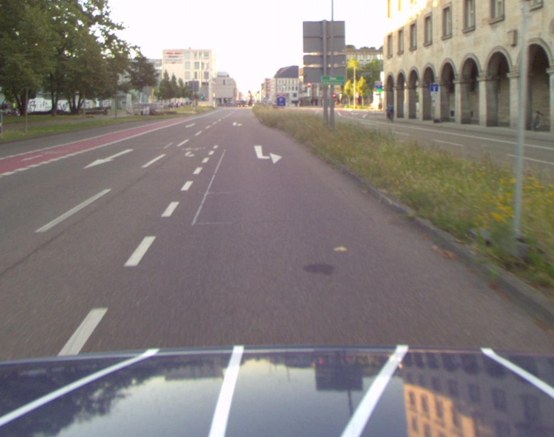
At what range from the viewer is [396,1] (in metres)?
45.5

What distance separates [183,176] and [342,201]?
14.4 ft

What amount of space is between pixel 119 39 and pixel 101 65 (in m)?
17.2

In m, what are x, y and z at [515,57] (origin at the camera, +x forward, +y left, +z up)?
(26.48, -13.08, 8.90)

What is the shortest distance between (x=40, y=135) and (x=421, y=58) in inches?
1220

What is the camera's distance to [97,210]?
781 centimetres

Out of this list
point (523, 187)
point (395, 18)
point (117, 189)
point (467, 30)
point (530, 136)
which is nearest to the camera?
point (523, 187)

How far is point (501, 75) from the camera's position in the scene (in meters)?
34.8

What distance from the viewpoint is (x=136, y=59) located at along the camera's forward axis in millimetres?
51392

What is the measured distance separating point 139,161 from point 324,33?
37.7 ft

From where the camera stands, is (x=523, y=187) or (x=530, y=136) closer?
(x=523, y=187)

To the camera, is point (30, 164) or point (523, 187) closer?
point (523, 187)

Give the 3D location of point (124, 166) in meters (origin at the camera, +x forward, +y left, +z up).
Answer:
(12.82, 4.15, 1.40)

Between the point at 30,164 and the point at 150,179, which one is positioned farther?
the point at 30,164

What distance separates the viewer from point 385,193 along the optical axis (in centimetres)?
809

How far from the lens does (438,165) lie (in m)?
10.3

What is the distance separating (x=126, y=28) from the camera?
167 feet

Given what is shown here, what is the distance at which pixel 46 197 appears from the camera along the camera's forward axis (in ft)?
29.3

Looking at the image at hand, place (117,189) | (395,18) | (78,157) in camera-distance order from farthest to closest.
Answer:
(395,18), (78,157), (117,189)

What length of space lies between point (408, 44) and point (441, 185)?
129ft

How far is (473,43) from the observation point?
31.0 m

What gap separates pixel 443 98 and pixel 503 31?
32.3ft

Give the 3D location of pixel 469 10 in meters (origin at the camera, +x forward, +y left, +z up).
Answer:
(31.40, -12.92, 13.94)
